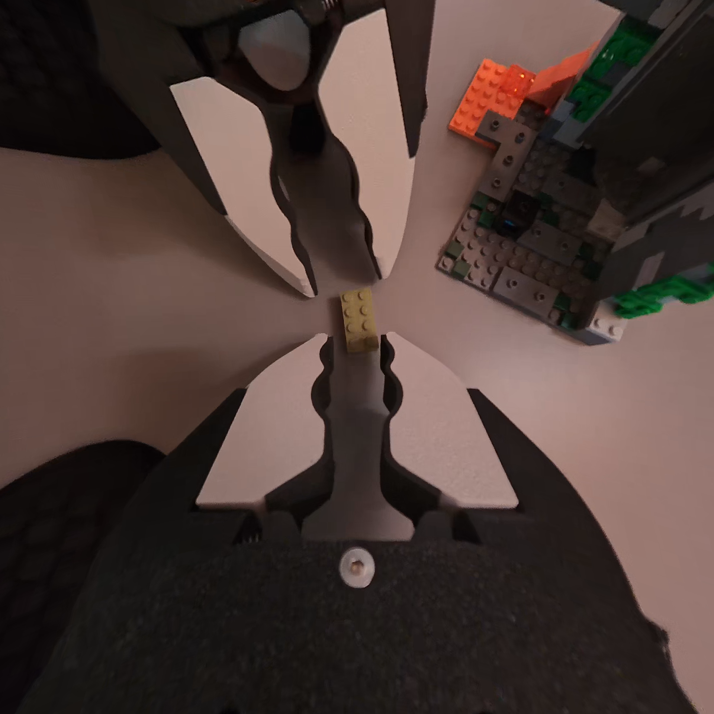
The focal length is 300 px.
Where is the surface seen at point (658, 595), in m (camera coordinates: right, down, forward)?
(0.154, 0.122, 0.153)

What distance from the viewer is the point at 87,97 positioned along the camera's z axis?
6.27 inches

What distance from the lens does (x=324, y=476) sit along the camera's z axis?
0.072 meters

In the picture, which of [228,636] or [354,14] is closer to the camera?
[228,636]

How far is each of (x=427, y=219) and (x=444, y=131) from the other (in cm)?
5.7

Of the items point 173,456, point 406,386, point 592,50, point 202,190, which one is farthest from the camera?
point 592,50

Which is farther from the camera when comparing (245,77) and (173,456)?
(245,77)

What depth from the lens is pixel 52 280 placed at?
0.169 metres

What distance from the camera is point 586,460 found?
0.160 m

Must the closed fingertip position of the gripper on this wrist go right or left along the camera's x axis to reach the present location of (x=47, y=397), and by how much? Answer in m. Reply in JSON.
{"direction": "left", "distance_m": 0.169}

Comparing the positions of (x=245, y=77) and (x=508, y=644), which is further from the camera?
(x=245, y=77)

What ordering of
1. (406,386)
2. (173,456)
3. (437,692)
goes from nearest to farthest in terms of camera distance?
1. (437,692)
2. (173,456)
3. (406,386)

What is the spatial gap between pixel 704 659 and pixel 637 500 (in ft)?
0.264

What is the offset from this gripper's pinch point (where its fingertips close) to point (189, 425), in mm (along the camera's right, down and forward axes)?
(-90, 46, 18)

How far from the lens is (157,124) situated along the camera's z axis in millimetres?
102

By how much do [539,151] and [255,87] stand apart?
6.14 inches

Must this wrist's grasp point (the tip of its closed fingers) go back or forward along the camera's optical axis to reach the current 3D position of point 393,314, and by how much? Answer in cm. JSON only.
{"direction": "forward", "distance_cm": 2.4}

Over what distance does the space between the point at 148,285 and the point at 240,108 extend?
113 millimetres

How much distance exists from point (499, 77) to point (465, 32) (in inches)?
1.53

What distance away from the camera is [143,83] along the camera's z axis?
9.5 cm

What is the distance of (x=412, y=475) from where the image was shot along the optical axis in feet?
0.224

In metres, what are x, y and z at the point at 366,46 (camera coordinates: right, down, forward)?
(0.003, -0.097, 0.093)

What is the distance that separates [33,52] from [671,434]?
0.400 metres

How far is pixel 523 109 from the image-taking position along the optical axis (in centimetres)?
17.4

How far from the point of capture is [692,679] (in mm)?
149

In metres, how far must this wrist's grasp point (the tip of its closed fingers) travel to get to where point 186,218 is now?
0.126

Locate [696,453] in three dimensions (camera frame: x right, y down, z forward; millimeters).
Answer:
(181, 52, 160)
